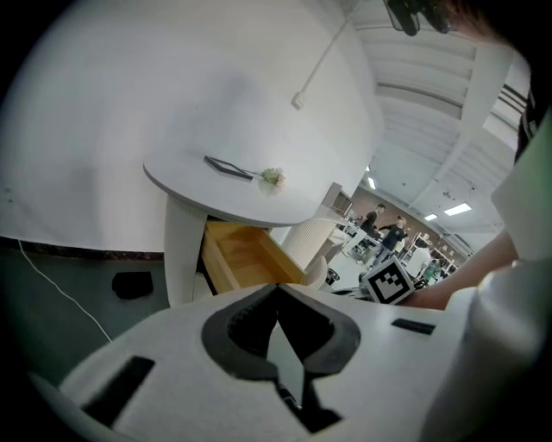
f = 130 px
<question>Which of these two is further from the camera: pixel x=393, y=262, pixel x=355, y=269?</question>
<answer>pixel x=355, y=269</answer>
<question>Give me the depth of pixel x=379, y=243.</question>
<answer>about 3.0 metres</answer>
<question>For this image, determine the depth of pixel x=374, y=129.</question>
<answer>about 1.5 metres</answer>
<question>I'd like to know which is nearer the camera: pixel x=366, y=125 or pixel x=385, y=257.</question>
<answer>pixel x=366, y=125</answer>
